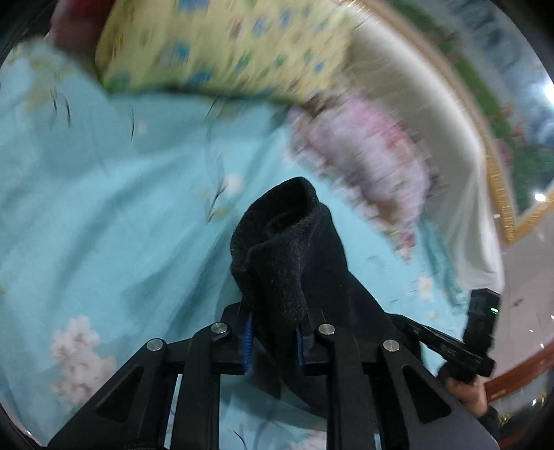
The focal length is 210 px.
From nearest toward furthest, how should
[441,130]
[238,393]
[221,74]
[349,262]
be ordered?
[238,393]
[221,74]
[349,262]
[441,130]

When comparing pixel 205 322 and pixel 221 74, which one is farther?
pixel 221 74

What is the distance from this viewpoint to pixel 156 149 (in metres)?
0.161

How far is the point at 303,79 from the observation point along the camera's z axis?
30.1 centimetres

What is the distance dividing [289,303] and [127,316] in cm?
10.5

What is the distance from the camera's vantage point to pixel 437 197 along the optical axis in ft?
1.645

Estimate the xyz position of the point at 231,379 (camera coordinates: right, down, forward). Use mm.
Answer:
(-30, 108, 128)

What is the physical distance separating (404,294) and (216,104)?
1.624 ft

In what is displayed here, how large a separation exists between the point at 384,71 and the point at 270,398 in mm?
659

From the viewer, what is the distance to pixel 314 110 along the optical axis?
1.291 ft

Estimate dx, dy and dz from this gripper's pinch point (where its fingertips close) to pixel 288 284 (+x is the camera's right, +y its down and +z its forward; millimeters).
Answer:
(7, -12, -40)

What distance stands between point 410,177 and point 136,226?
54.1 centimetres

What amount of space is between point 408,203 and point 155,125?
0.517m

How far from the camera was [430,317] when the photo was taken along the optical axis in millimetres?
436

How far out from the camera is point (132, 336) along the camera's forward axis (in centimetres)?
10.3

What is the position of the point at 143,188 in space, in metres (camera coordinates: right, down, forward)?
(-0.102, -0.035, 0.145)

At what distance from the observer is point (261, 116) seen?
31.1cm

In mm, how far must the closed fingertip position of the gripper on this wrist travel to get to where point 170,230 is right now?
90

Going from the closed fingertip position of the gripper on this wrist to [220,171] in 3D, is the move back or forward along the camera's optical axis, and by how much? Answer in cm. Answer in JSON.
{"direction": "forward", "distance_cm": 8.9}

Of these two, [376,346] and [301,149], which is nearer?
[376,346]

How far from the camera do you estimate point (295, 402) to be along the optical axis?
0.466 feet

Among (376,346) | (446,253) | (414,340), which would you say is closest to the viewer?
(376,346)

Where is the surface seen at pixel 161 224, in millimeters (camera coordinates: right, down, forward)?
(-86, -6, 151)

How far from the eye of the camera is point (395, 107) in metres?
0.415

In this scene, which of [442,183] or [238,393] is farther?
[442,183]

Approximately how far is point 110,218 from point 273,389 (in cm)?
18.1

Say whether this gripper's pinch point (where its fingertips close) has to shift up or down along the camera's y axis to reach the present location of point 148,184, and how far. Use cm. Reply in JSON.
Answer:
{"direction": "up", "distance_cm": 7.3}
